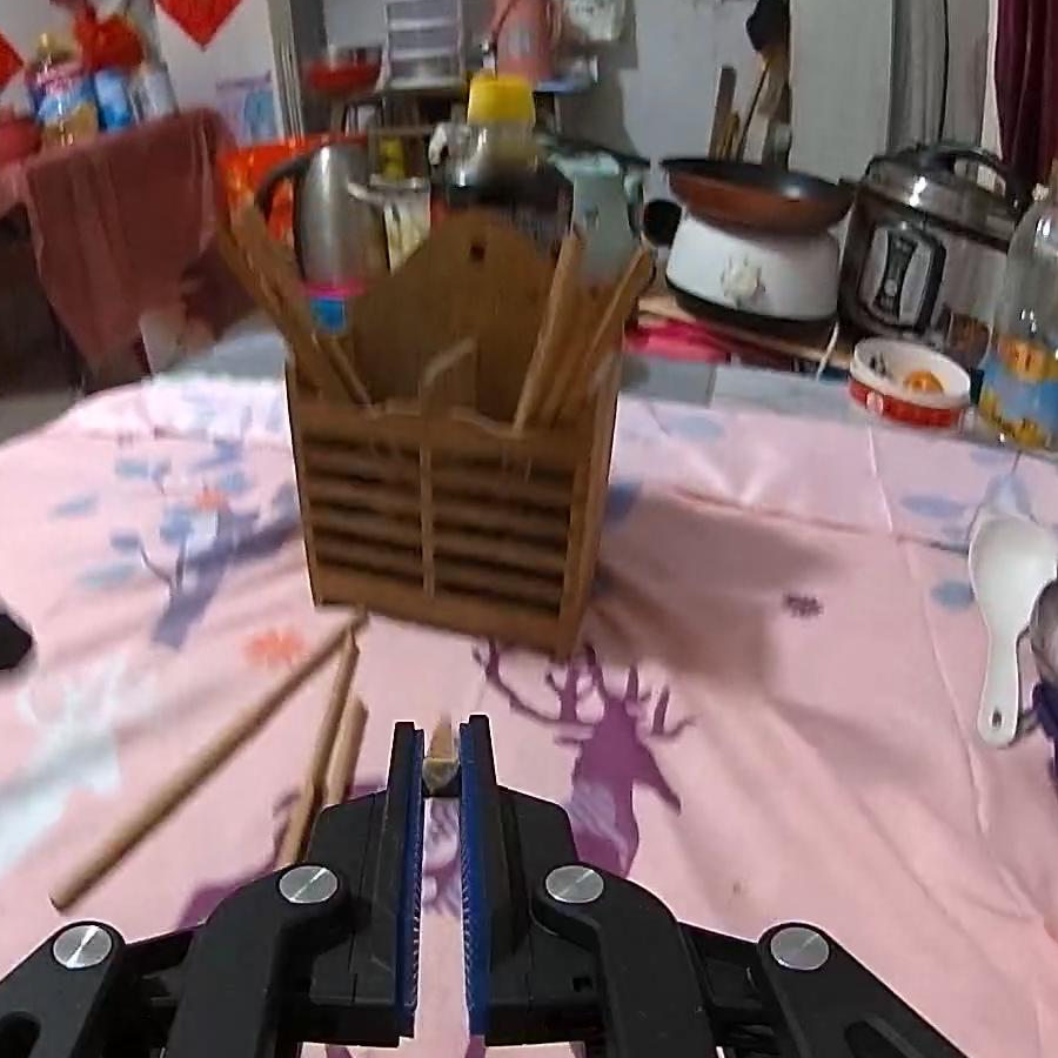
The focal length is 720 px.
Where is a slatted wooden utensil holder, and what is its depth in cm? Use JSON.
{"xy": [444, 515], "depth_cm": 33.1}
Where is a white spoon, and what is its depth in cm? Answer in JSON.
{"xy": [1013, 553], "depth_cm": 35.5}
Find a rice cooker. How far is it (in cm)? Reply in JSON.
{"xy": [928, 239], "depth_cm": 62.5}
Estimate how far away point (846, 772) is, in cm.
26.1
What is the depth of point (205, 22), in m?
1.898
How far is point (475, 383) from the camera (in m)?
0.349
